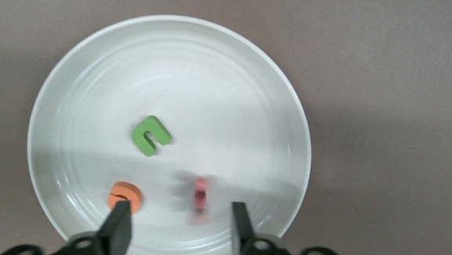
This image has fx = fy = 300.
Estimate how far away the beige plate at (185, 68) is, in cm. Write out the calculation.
Physical size: about 19.8 cm
Edge pixels: (52, 70), (288, 227)
Apparent size = sqrt((288 - 52)^2 + (227 - 70)^2) = 283 px
Depth = focal length * physical size / apparent size = 300 * 19.8 / 283 = 21.0 cm
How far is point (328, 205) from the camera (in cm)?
24.4
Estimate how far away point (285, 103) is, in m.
0.210
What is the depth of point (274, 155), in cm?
22.5
